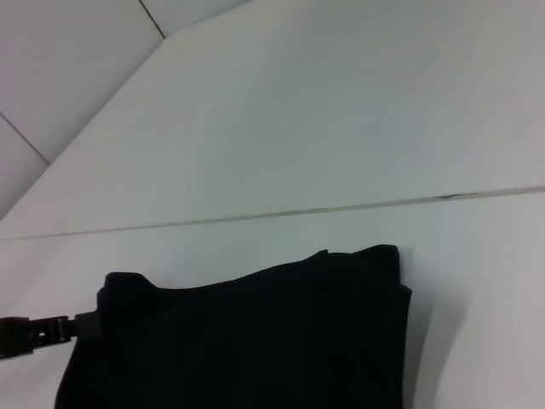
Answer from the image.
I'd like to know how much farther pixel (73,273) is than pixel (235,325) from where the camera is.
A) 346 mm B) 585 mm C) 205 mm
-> C) 205 mm
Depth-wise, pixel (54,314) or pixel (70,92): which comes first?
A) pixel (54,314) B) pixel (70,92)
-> A) pixel (54,314)
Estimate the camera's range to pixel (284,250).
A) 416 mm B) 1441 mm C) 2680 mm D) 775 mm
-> A) 416 mm
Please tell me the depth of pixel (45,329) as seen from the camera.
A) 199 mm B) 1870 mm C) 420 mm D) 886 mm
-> C) 420 mm
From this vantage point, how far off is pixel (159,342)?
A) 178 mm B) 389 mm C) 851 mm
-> B) 389 mm
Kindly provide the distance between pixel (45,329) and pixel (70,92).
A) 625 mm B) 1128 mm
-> A) 625 mm
